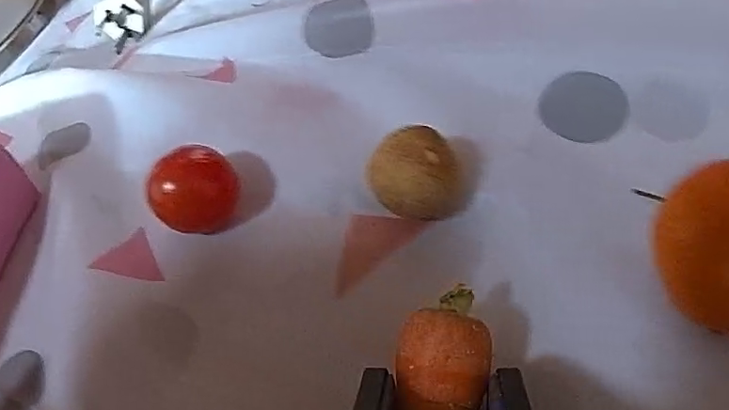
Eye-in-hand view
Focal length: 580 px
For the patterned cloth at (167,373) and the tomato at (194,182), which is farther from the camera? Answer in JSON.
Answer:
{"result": "tomato"}
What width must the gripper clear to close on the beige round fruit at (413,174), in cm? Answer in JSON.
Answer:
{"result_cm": 2.7}
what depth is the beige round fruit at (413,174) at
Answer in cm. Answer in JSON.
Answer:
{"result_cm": 15.8}
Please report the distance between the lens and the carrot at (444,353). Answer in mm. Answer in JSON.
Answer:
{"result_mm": 117}
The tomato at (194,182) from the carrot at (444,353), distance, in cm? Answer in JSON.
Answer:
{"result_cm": 9.8}
